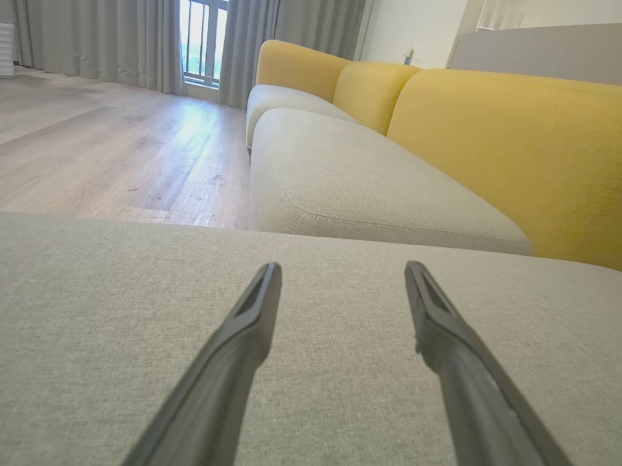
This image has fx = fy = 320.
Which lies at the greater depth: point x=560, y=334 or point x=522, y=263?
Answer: Of point x=560, y=334 and point x=522, y=263, the one with the larger depth is point x=522, y=263.
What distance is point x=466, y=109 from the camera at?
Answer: Along the camera's viewing axis, point x=466, y=109 is 0.980 m out.
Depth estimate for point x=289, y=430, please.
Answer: Measured from the camera, point x=289, y=430 is 0.142 m away.
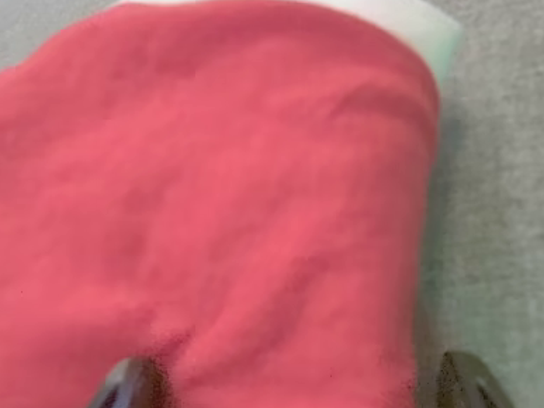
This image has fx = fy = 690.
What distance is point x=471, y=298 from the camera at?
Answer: Along the camera's viewing axis, point x=471, y=298 is 0.101 m out.
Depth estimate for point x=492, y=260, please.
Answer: Measured from the camera, point x=492, y=260 is 0.104 m away.
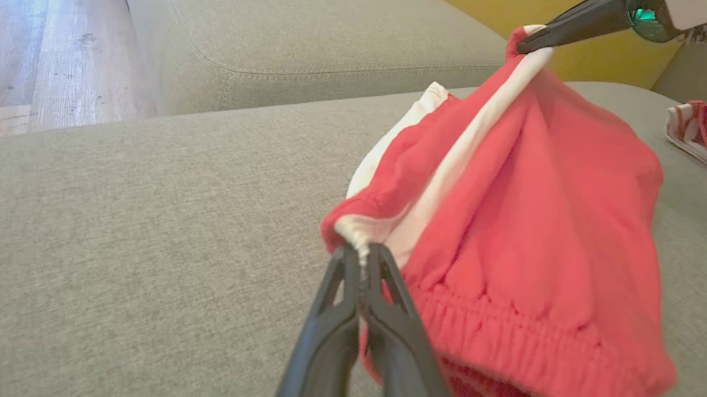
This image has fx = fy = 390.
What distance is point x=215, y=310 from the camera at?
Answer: Along the camera's viewing axis, point x=215, y=310 is 0.153 m out.
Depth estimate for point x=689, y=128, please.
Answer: Measured from the camera, point x=689, y=128 is 0.366 m away.
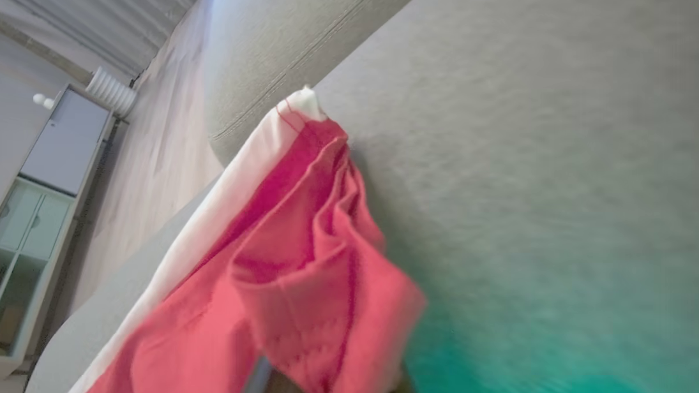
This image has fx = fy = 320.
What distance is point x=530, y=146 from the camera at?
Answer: Along the camera's viewing axis, point x=530, y=146 is 0.104 m out.
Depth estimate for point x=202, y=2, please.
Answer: Measured from the camera, point x=202, y=2 is 2.712 m away.
